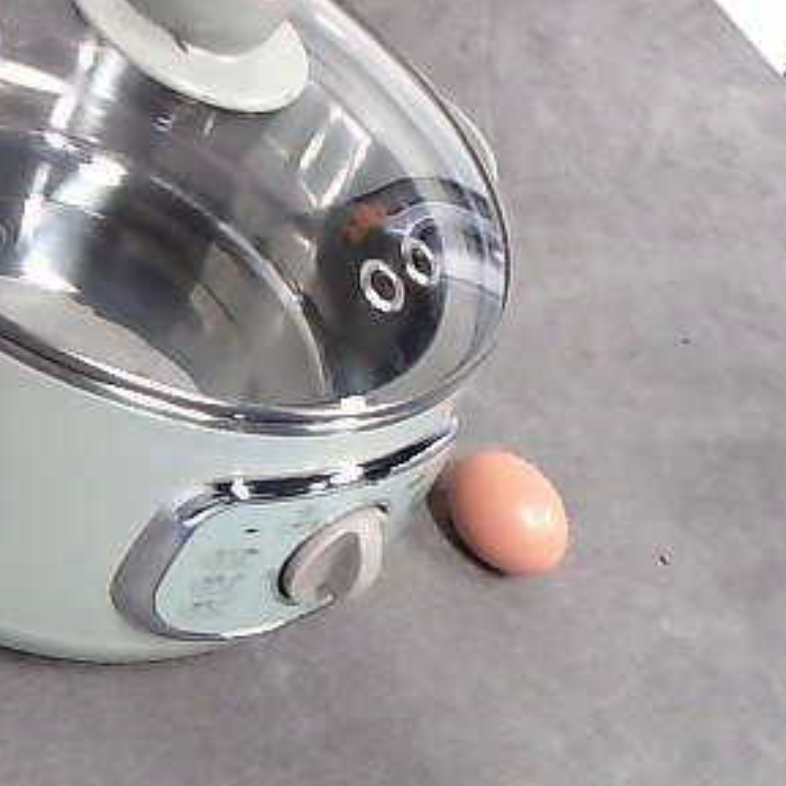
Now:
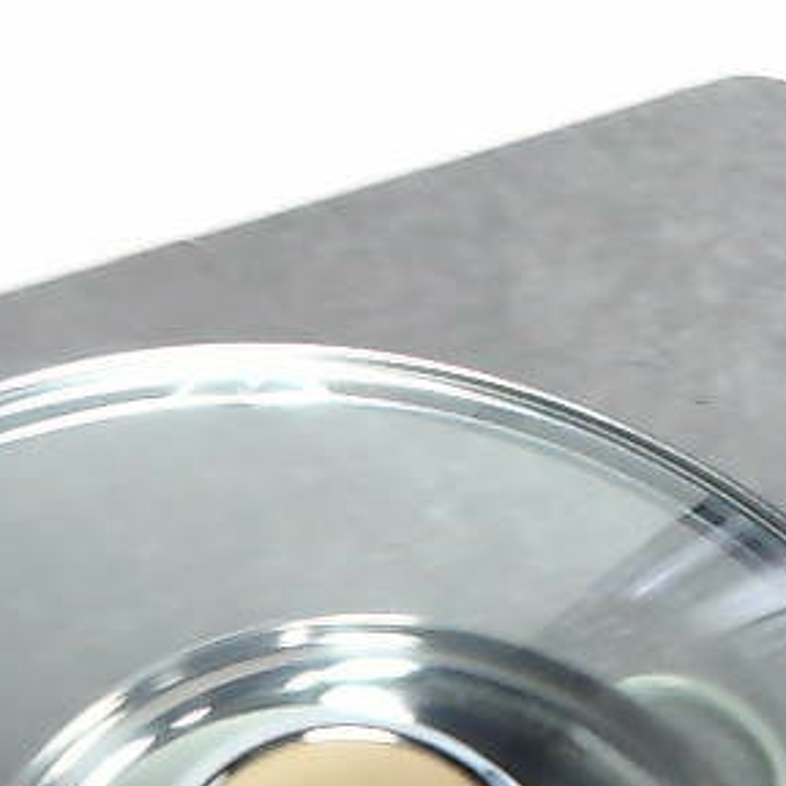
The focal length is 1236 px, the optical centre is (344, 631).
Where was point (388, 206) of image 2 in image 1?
out of view
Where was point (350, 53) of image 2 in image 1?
out of view
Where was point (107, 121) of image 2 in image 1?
out of view
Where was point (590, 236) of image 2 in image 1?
out of view
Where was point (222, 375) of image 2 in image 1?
out of view
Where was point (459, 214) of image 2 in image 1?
out of view
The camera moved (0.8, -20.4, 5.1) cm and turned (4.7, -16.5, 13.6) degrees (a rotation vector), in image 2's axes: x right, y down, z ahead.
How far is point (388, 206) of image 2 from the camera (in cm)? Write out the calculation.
In image 1: out of view, so can't triangulate
Depth: about 81.1 cm
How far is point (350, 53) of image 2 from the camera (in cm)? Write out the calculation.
In image 1: out of view, so can't triangulate
Depth: about 75.7 cm
